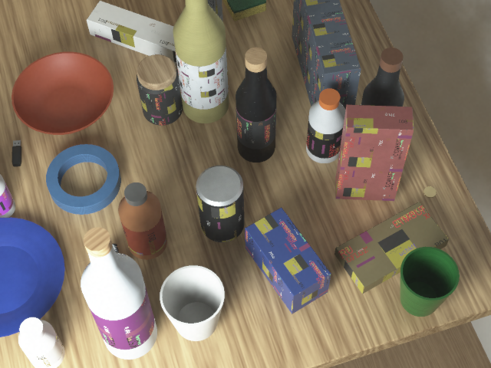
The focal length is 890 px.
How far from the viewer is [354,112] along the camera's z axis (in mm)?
1199

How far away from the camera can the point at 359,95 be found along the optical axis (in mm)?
1454

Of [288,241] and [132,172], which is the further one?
[132,172]

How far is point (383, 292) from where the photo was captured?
4.198ft

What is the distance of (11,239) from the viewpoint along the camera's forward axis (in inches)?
52.02

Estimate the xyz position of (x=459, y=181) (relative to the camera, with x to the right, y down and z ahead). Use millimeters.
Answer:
(332, -4, 1370)

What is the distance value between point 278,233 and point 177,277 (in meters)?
0.158

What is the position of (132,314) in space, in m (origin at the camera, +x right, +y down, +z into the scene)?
(-0.142, 0.164, 1.109)

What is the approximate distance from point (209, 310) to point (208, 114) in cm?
32.6

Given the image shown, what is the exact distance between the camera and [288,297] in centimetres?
123.2

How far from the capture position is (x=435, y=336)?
2.051 metres

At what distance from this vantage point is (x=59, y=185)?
1357 mm

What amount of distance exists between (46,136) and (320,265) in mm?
502

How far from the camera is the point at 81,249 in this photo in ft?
4.331

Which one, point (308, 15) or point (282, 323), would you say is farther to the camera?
point (308, 15)

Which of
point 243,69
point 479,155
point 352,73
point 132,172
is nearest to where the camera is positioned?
point 352,73

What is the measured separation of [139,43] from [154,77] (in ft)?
0.542
